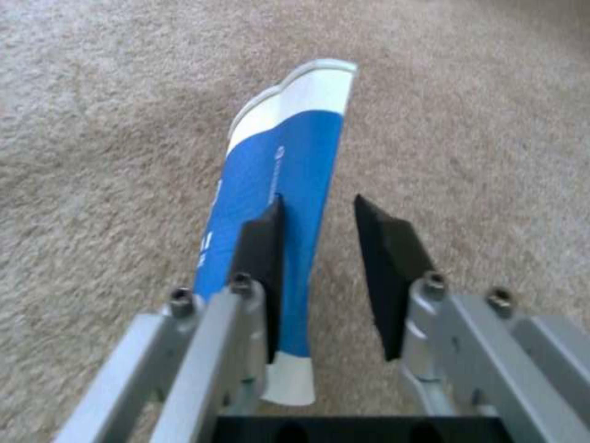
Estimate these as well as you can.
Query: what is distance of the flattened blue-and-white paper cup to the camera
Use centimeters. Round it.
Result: 14
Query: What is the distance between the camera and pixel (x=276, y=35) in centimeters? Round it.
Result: 34
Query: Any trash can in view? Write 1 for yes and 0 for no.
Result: 0
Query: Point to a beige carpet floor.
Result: (x=110, y=123)
